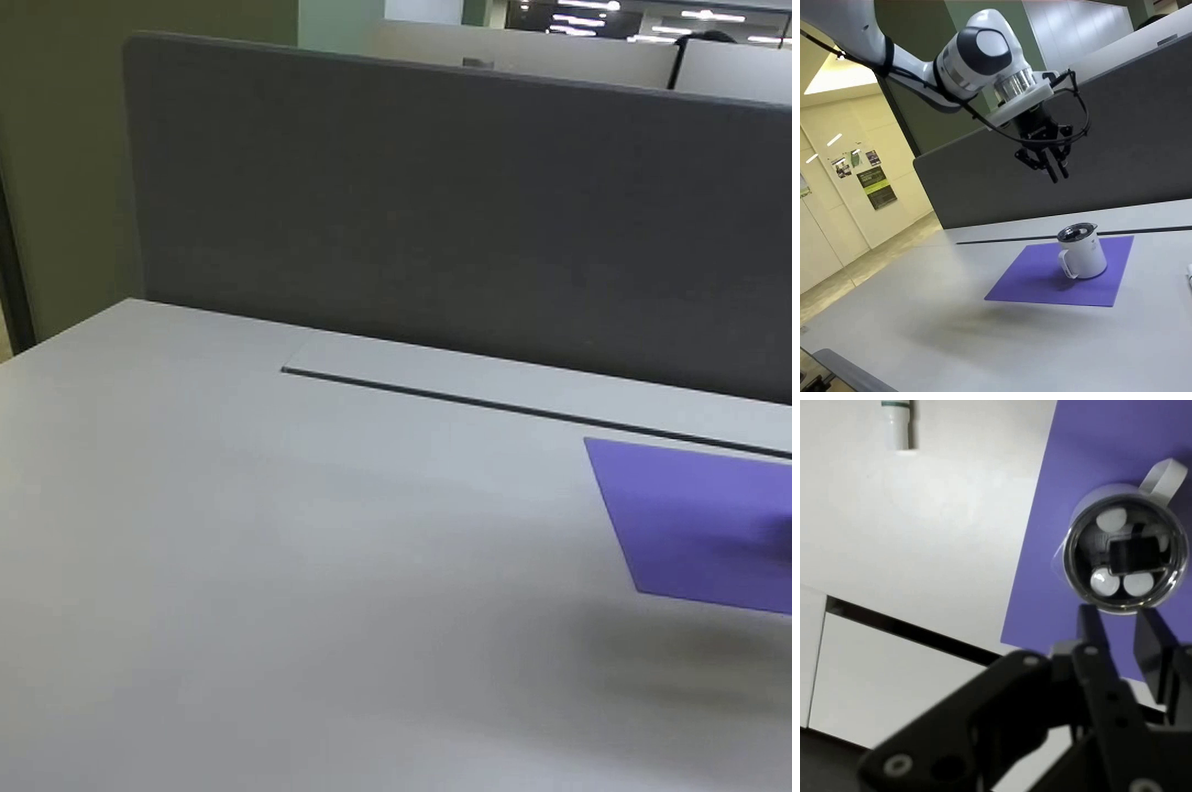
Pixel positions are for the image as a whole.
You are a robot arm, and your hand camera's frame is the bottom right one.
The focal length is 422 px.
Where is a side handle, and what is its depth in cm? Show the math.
Location: (1164, 480)
Endpoints: (1153, 495), (1176, 461)
Size in the image = sqrt((1176 - 1153)^2 + (495 - 461)^2) = 41 px
Actual size ≈ 2.8 cm
Distance = focal length * actual size / size in the image = 422 * 2.8 / 41 = 28.8 cm
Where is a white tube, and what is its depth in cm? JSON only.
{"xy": [898, 426], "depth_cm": 35.7}
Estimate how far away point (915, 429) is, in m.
0.37
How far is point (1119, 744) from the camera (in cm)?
8.1
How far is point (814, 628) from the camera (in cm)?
45.1
